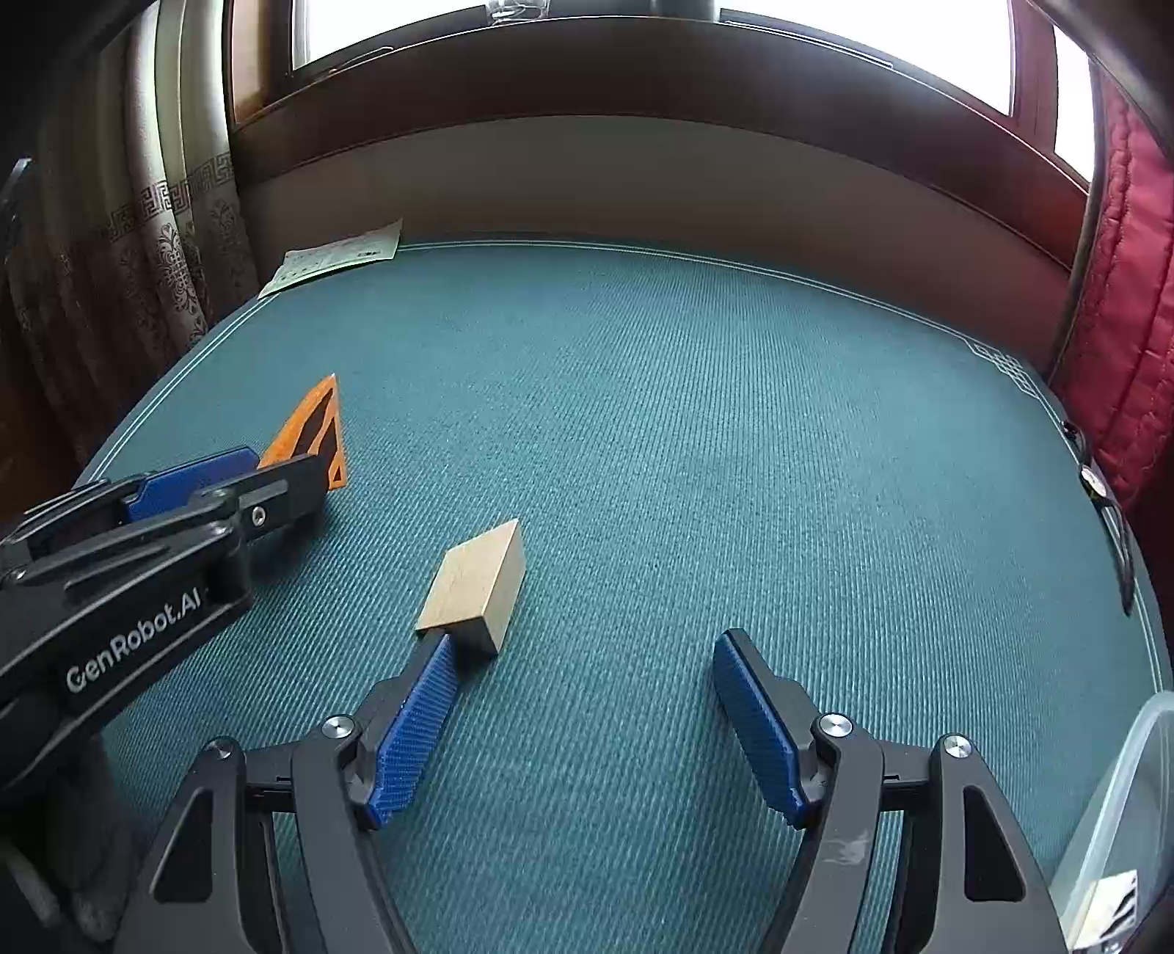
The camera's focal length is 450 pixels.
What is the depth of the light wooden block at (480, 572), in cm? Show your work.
True span ≈ 3.4 cm
Edge pixels: (456, 641), (498, 526)
Apparent span = √((498 - 456)² + (641 - 526)²) = 122 px
Depth = focal length × true span / apparent span = 450 × 3.4 / 122 = 12.5 cm
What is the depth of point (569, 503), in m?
0.159
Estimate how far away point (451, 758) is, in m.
0.105
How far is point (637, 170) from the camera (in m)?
0.328
